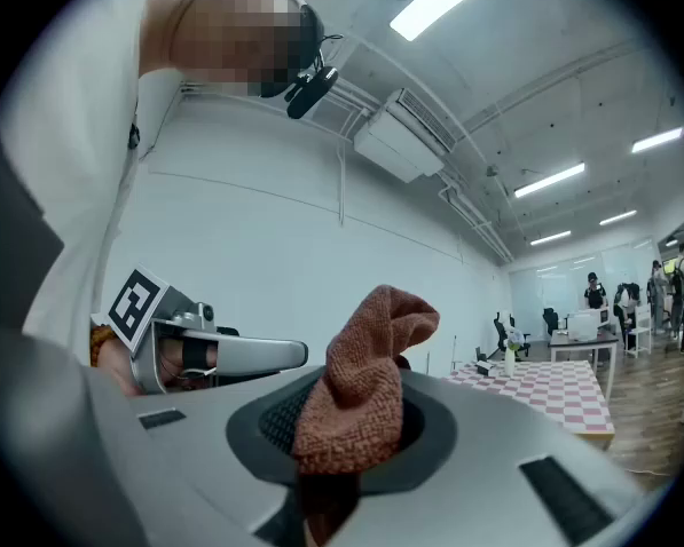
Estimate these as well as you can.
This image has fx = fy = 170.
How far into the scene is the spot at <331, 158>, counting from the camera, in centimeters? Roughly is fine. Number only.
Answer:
157
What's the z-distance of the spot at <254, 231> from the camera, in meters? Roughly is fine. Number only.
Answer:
1.14
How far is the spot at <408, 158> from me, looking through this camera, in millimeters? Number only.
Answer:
1535
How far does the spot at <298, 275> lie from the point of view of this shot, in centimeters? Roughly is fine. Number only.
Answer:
124
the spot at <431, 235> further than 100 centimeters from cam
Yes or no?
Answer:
yes
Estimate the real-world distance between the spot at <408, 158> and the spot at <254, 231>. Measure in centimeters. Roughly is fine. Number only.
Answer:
164
